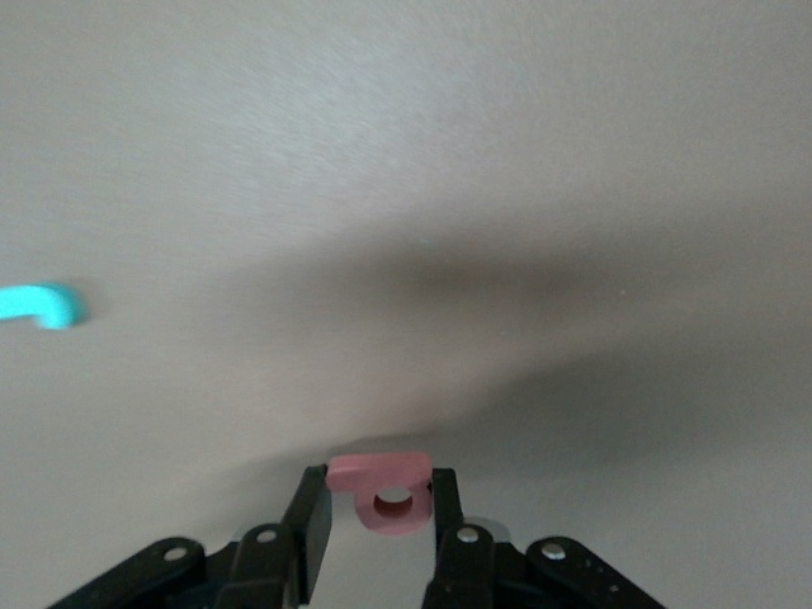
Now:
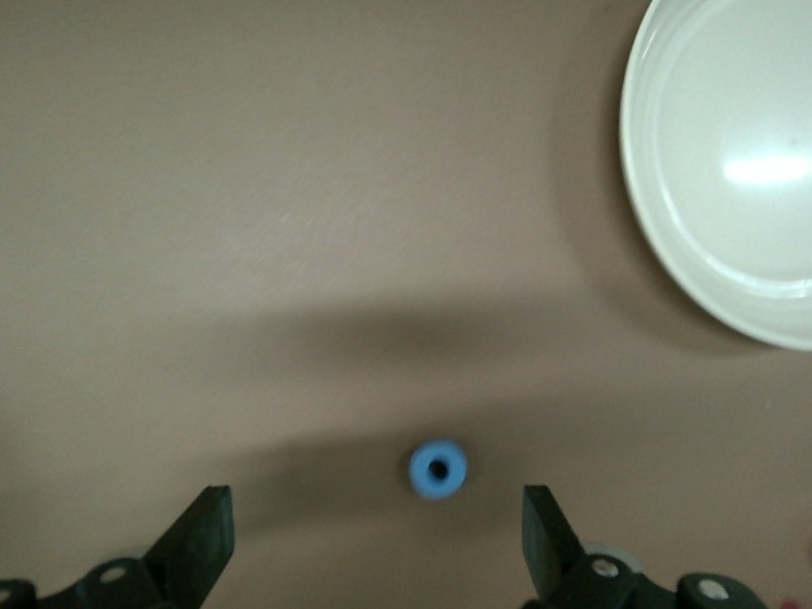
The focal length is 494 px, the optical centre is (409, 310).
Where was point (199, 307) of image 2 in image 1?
out of view
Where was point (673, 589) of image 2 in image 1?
on the gripper
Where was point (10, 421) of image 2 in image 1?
out of view
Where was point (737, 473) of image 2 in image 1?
out of view
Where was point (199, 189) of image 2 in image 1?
out of view
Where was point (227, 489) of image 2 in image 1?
on the gripper
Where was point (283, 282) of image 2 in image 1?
out of view
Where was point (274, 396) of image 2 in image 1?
out of view
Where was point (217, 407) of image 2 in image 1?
out of view
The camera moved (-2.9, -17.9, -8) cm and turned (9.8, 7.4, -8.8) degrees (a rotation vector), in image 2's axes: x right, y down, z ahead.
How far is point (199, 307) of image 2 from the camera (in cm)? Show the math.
Same point in image 1: out of view, so can't triangulate
Estimated depth ≈ 21.5 cm
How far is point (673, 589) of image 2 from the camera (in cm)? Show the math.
Same point in image 1: it moves with the camera, so can't triangulate
Estimated depth ≈ 24.1 cm
